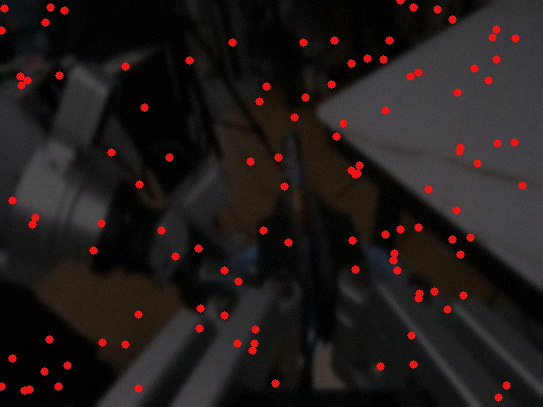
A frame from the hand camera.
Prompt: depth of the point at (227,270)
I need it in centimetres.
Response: 24.1 centimetres

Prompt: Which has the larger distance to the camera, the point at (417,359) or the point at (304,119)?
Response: the point at (304,119)

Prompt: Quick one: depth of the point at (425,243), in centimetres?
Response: 113.8 centimetres

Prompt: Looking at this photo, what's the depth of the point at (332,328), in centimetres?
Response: 9.8 centimetres

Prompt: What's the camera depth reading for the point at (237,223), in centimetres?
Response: 155.9 centimetres

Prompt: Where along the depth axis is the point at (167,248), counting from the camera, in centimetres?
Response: 21.7 centimetres

